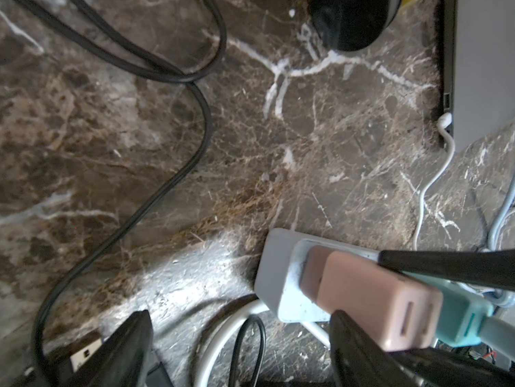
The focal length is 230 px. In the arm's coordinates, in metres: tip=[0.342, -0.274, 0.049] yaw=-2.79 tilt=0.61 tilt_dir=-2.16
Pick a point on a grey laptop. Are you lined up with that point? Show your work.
Grey laptop: pixel (497, 21)
Where the gripper would land if it went straight down: (205, 283)
Offset right in the picture ≈ 0.315 m
Offset up in the picture ≈ 0.193 m
Picture right, in the arm's axes = (cos(yaw), sin(yaw)) = (cos(-2.79), sin(-2.79)) = (-0.939, -0.344)
Picture up, in the arm's axes = (-sin(yaw), cos(yaw)) = (0.344, -0.939)
Move = offset right × picture right + offset up × picture up = 0.315 × (-0.939, -0.344) + 0.193 × (0.344, -0.939) = (-0.229, -0.290) m
Goal = tip + move = (0.342, -0.274) + (-0.229, -0.290) = (0.113, -0.564) m
Distance to move = √((-0.229)² + (-0.290)²) = 0.370 m
Lined up (within 0.02 m)? 0.370 ≥ 0.02, so no
